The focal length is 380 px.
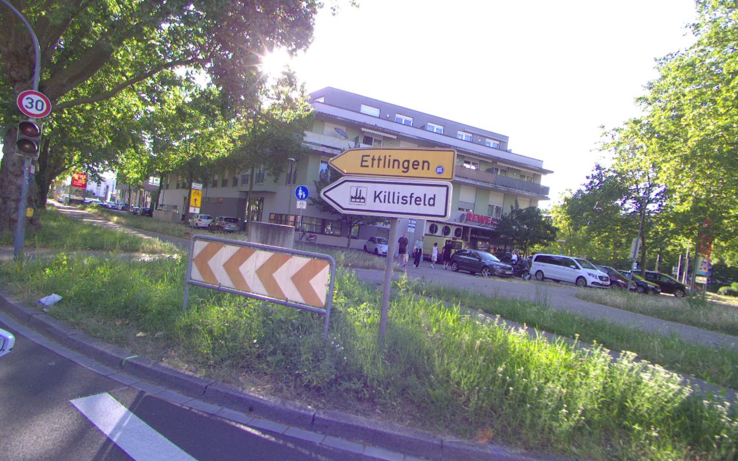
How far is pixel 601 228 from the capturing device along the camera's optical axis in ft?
91.7

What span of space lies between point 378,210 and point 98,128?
61.3 feet

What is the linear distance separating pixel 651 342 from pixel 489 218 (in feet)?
111

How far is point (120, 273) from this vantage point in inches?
253

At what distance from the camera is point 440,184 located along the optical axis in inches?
159

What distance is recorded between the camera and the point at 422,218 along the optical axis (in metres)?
4.09

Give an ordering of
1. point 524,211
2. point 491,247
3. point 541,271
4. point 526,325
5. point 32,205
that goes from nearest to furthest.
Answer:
point 526,325, point 32,205, point 541,271, point 524,211, point 491,247

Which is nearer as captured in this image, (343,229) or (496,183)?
(343,229)

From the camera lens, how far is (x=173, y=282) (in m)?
6.24

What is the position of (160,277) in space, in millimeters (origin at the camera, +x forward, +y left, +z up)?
(6631, 3680, -612)

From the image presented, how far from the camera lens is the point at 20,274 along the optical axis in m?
6.65

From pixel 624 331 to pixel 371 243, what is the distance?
25.0m

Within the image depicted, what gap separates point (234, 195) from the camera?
46.5 metres

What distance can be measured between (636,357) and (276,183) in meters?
35.3

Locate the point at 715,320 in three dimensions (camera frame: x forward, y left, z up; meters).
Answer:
(11.76, -10.69, -2.39)

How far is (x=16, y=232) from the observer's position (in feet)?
40.5

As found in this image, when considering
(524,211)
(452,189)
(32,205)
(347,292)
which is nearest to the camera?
(452,189)

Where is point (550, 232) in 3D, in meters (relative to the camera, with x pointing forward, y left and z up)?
(37.63, -17.81, 0.78)

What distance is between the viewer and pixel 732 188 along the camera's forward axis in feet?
63.0

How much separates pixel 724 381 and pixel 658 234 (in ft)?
80.6

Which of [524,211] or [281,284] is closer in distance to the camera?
[281,284]

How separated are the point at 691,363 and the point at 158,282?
874cm

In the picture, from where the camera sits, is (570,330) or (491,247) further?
(491,247)
